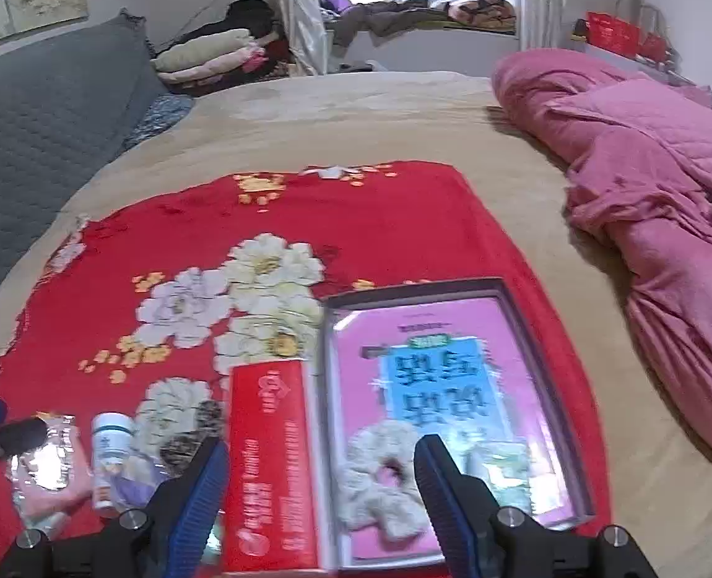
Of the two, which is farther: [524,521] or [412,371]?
[412,371]

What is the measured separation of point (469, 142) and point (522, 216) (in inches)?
13.43

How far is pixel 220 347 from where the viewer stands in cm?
43.8

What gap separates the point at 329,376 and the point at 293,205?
373 mm

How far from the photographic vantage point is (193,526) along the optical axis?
0.242 ft

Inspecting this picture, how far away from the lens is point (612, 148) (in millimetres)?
556

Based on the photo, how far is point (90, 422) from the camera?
0.360 metres

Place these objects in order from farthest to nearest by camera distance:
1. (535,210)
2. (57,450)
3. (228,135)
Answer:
(228,135)
(535,210)
(57,450)

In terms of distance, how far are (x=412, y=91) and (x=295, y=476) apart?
4.531 ft

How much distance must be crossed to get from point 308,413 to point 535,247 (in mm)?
467

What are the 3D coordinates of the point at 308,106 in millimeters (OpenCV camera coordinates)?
(-150, -641, 1210)

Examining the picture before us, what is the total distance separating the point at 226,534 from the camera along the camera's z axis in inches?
8.25

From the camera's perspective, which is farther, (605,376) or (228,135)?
(228,135)

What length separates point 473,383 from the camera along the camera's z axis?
378mm

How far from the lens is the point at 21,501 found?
0.228 metres

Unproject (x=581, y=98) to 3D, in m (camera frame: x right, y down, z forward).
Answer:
(0.550, -0.484, 0.722)

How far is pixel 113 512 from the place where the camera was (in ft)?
0.863

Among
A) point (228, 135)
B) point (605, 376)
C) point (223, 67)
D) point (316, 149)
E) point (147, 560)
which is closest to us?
point (147, 560)

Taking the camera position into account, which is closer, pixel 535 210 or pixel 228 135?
pixel 535 210

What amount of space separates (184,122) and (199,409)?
133.6cm

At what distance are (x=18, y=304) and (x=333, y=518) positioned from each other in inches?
29.85

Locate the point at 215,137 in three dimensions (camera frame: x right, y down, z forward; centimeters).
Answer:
(-41.6, -48.0, 105.1)

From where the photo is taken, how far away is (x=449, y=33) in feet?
7.739
